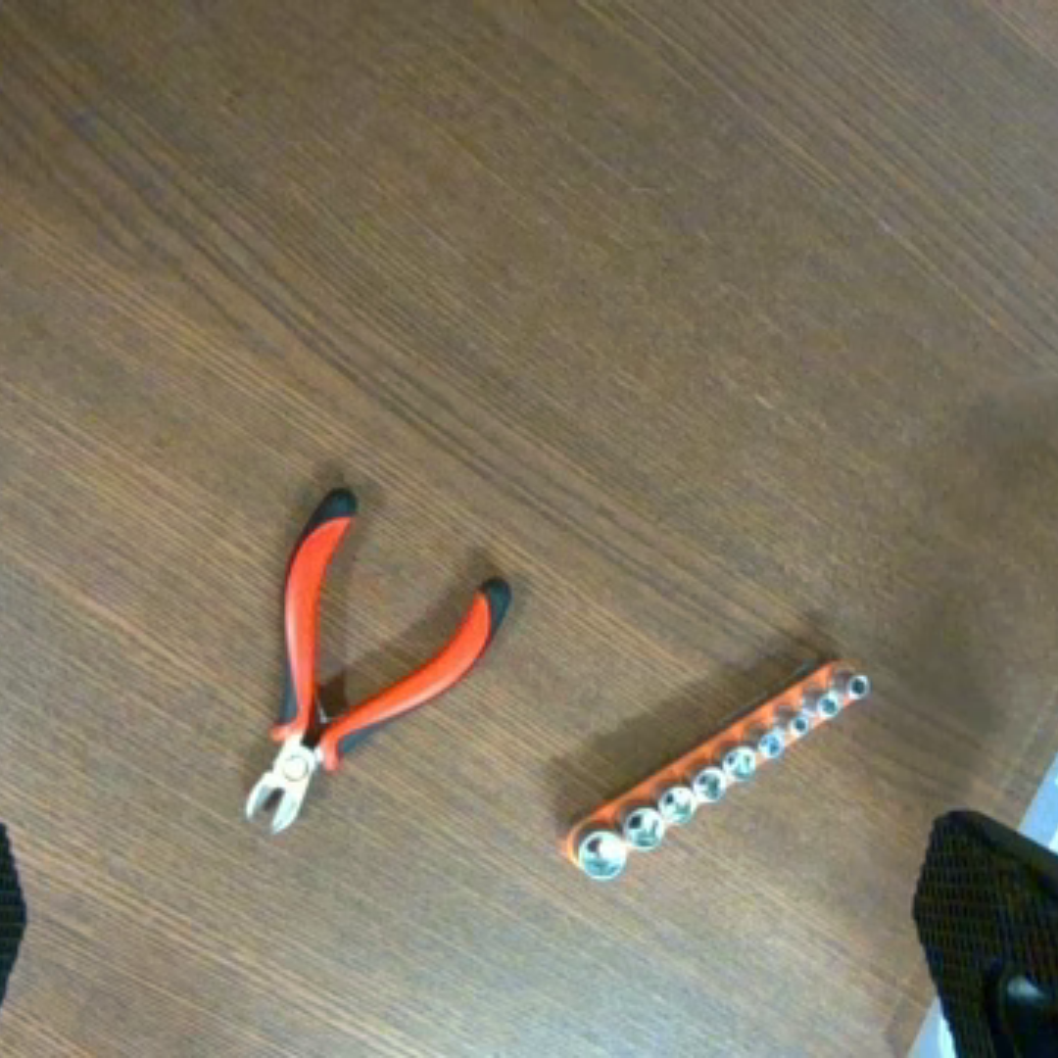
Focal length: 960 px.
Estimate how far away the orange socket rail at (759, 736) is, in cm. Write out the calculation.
Physical size ≈ 12.4 cm
Opposite edges: (575, 862), (859, 669)
Size in pixels = √((859 - 575)² + (862 - 669)²) = 343 px
Distance from the camera = focal length × physical size / size in pixels = 960 × 12.4 / 343 = 34.7 cm
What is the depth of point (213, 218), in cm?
31.4
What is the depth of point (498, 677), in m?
0.326
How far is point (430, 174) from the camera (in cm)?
32.8
